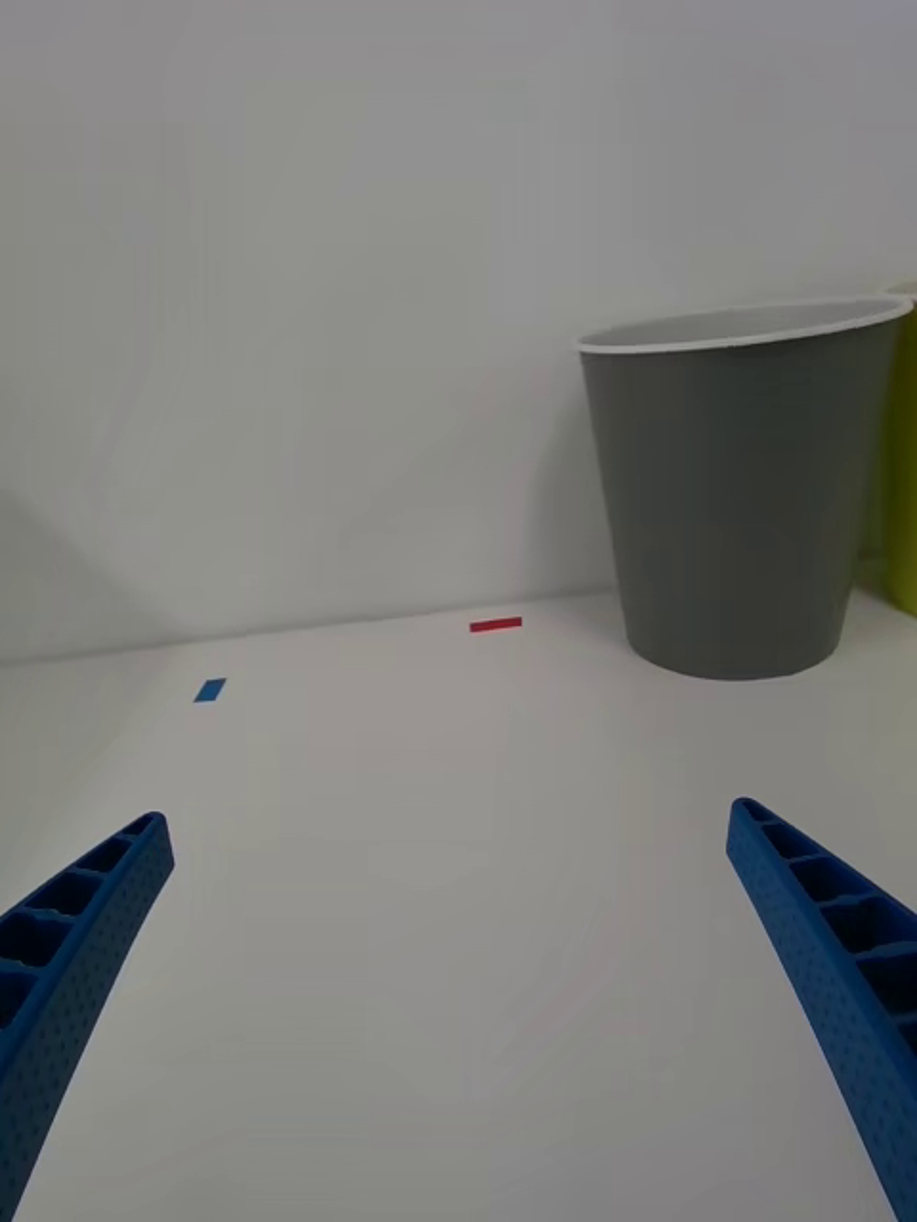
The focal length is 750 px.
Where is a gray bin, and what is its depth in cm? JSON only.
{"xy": [736, 485], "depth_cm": 45.2}
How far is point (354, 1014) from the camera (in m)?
0.313
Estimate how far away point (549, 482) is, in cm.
65.1
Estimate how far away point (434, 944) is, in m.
0.344
